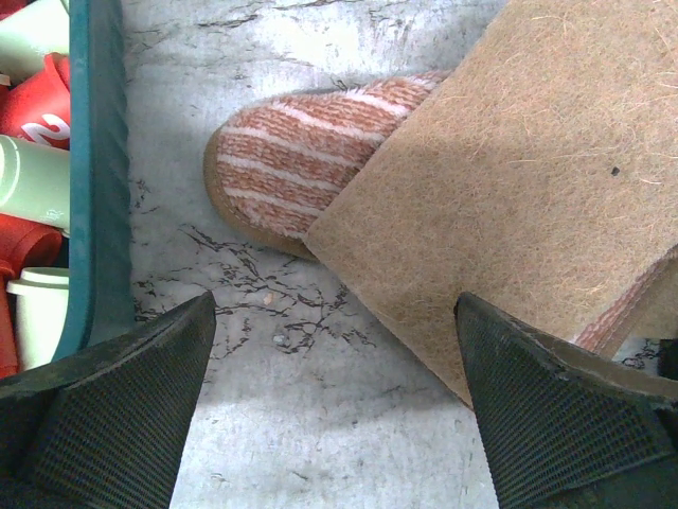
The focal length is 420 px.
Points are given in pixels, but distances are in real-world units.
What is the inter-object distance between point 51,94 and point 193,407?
5.14 inches

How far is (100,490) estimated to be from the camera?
79 millimetres

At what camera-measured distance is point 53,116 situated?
0.522ft

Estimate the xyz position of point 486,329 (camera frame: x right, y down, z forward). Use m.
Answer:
(0.041, 0.021, 0.118)

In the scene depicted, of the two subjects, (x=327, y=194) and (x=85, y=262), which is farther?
(x=327, y=194)

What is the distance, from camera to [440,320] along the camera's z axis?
0.15 metres

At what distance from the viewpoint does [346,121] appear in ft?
0.52

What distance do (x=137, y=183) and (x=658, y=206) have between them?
20.7cm

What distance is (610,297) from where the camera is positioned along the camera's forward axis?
142mm

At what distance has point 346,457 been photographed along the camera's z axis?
0.539 feet

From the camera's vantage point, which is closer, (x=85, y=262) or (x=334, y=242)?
(x=85, y=262)

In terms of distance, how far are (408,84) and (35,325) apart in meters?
0.16

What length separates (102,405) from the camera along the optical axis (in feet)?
0.26

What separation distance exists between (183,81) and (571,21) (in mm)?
168

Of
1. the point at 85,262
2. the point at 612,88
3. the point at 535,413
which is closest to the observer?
the point at 535,413

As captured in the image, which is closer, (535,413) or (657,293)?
(535,413)

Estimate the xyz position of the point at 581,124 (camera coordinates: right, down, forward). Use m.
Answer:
(0.085, -0.047, 0.146)

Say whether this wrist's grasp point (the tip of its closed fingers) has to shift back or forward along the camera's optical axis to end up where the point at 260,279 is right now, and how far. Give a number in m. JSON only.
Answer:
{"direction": "forward", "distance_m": 0.030}

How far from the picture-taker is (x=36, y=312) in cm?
13.6

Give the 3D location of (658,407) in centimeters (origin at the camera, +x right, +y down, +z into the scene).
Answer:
(4.2, 2.0, 5.4)

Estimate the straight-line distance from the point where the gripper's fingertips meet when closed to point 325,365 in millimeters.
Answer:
36

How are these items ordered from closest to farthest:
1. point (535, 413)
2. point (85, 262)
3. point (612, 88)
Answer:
point (535, 413)
point (85, 262)
point (612, 88)

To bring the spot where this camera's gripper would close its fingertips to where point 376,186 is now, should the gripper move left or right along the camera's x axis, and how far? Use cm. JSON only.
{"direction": "right", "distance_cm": 1.9}

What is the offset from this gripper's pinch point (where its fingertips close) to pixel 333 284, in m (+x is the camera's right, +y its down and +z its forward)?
(0.002, -0.006, 0.032)

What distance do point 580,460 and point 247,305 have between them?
0.13 metres

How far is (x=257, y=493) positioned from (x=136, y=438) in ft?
0.28

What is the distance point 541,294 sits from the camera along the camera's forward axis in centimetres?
14.3
